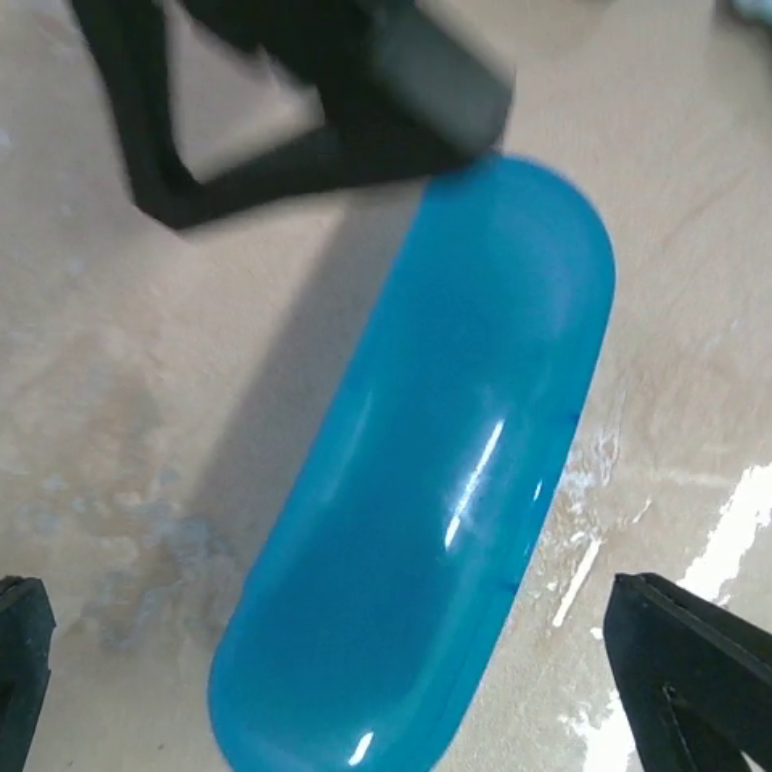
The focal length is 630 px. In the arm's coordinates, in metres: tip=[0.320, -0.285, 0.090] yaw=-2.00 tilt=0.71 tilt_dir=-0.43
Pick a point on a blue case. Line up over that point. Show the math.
Blue case: pixel (380, 587)
Where the gripper would land: (330, 590)
Error right in the image: about 0.012 m
Error up in the image: about 0.000 m
Image right, in the arm's axes = (cos(yaw), sin(yaw)) = (cos(-2.00), sin(-2.00)) = (-0.416, -0.909)
Image up, in the arm's axes = (-sin(yaw), cos(yaw)) = (0.909, -0.416)
Move = error right * image right + error up * image up = 0.012 * (-0.416, -0.909) + 0.000 * (0.909, -0.416) = (-0.005, -0.011) m
Goal = tip + move = (0.320, -0.285) + (-0.005, -0.011) = (0.315, -0.296) m
Length of the move = sqrt((-0.005)^2 + (-0.011)^2) = 0.012 m
Lined up before the move (within 0.02 m)? 0.012 < 0.02, so yes
